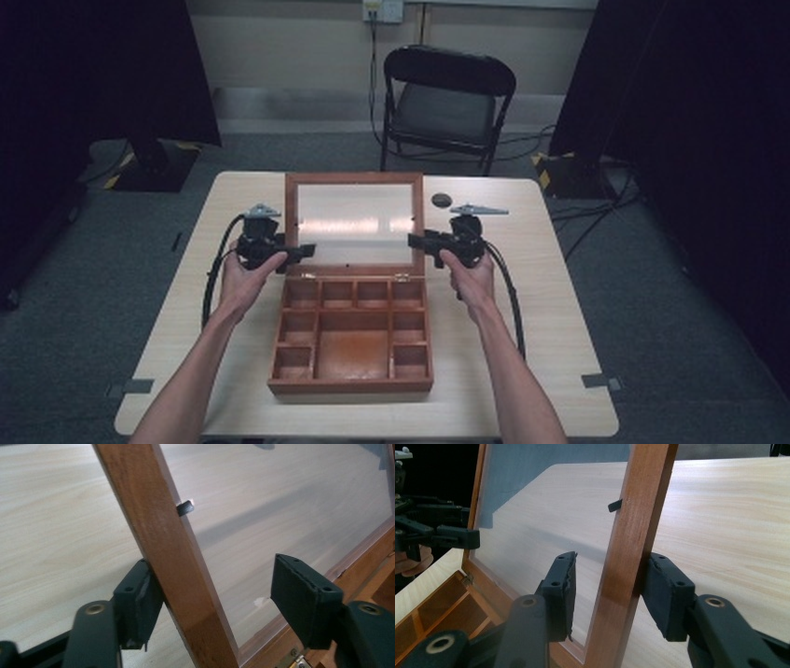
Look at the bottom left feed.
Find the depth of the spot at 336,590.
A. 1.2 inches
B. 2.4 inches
B.
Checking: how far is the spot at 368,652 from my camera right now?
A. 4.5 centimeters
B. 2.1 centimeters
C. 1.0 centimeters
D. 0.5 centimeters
A.
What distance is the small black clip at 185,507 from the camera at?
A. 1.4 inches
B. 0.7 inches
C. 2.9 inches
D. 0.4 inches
C.
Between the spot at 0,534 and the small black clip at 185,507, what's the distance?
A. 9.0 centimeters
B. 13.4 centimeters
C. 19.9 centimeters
C.
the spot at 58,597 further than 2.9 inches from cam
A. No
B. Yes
B.
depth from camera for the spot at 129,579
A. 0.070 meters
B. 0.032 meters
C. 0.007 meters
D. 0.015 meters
A.
